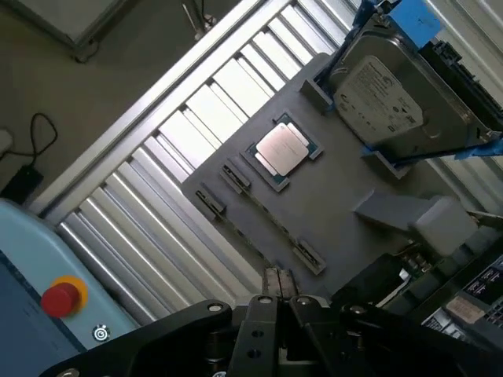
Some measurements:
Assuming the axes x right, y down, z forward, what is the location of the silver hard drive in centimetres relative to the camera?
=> (9.3, -7.2, 22.6)
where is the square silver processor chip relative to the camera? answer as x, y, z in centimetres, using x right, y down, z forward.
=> (3.1, -4.2, 30.7)
